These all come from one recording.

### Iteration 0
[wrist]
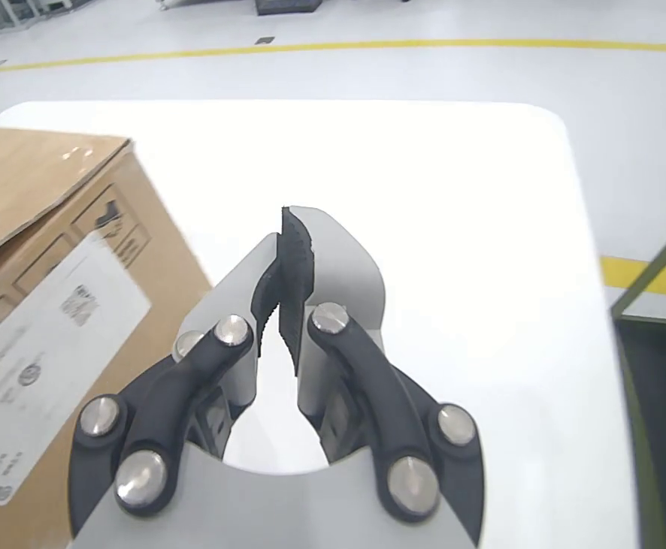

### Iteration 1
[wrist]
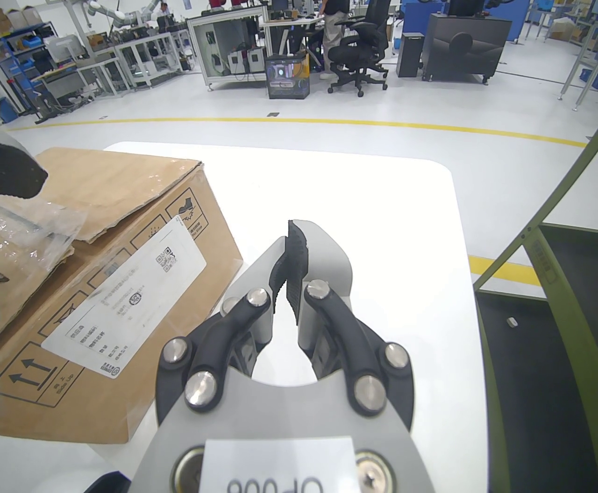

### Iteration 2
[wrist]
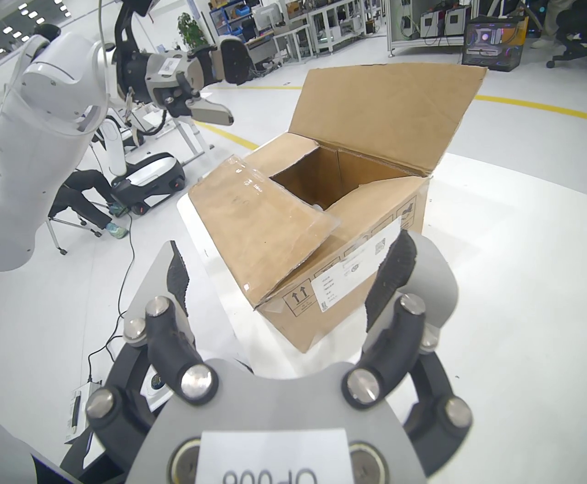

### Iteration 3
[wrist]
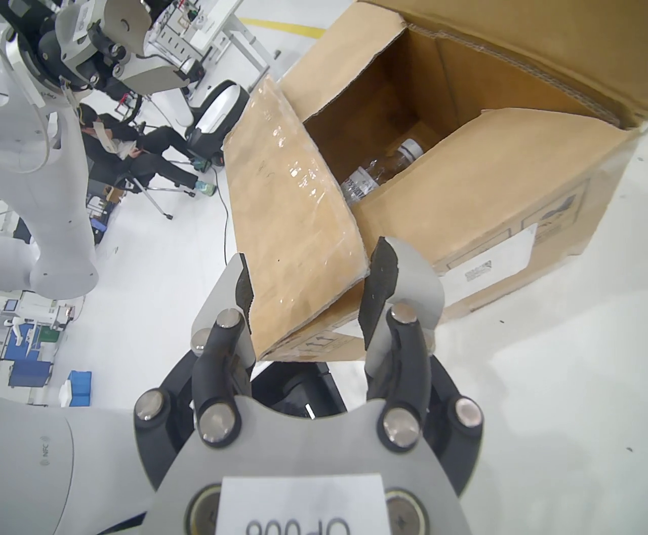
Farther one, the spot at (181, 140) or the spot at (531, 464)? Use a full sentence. Between the spot at (181, 140) and the spot at (531, 464), the one lying at greater depth is the spot at (181, 140).
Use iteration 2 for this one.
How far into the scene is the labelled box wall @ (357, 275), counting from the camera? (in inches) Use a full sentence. The range from the camera to the labelled box wall @ (357, 275) is 10.5 inches.
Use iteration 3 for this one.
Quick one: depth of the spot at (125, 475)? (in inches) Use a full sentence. In camera coordinates, the spot at (125, 475) has a depth of 12.9 inches.
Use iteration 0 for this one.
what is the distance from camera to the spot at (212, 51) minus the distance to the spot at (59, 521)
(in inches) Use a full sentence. Compared with the spot at (59, 521), the spot at (212, 51) is farther from the lens by 77.4 inches.
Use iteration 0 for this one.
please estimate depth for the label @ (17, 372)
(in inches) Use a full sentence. The photo places the label @ (17, 372) at a depth of 6.1 inches.
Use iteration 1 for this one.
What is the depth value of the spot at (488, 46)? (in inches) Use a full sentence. The distance from the camera to the spot at (488, 46) is 87.2 inches.
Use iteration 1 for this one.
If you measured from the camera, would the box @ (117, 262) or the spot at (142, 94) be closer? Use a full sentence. Measured from the camera, the closer of the box @ (117, 262) and the spot at (142, 94) is the box @ (117, 262).
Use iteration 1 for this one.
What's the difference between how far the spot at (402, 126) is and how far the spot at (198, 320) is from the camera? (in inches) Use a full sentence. The difference in camera distance, the spot at (402, 126) minus the spot at (198, 320), is 64.6 inches.
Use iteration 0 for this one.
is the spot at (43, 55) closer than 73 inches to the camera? No.
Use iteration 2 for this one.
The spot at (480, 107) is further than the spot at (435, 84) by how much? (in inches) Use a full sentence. The extra depth of the spot at (480, 107) over the spot at (435, 84) is 51.3 inches.
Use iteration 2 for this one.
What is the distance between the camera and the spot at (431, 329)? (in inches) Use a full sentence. The spot at (431, 329) lies at roughly 3.0 inches from the camera.
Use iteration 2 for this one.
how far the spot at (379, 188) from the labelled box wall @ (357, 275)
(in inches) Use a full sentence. The vector from the spot at (379, 188) to the labelled box wall @ (357, 275) has a length of 4.4 inches.
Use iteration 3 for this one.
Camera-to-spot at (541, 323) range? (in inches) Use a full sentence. The estimated depth of the spot at (541, 323) from the camera is 7.6 inches.
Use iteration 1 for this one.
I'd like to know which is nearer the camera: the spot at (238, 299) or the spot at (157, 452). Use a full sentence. Comparing how far the spot at (238, 299) and the spot at (157, 452) are from the camera, the nearer is the spot at (157, 452).
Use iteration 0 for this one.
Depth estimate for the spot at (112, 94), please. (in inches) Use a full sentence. The camera is separated from the spot at (112, 94) by 77.3 inches.
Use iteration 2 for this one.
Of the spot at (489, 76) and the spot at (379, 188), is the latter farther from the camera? No.
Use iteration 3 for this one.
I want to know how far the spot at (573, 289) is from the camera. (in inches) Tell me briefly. The spot at (573, 289) is at a depth of 7.3 inches.
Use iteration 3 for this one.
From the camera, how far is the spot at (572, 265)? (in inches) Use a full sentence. Seen from the camera, the spot at (572, 265) lies at a depth of 7.5 inches.
